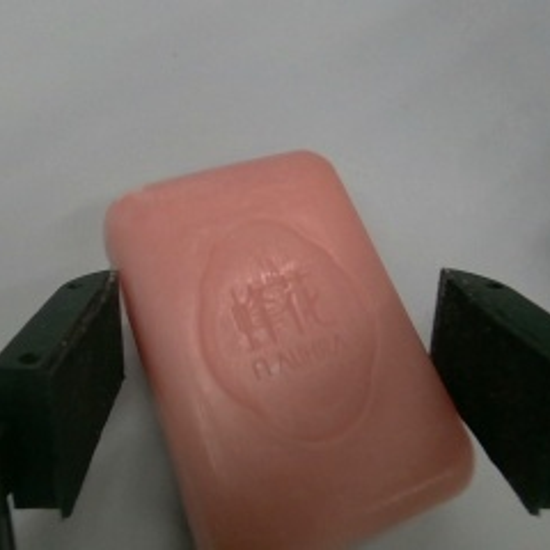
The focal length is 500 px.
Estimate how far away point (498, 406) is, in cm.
7.5
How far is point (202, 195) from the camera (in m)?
0.102
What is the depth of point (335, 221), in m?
0.103
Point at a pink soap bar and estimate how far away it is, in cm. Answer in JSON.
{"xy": [317, 438], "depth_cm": 8.5}
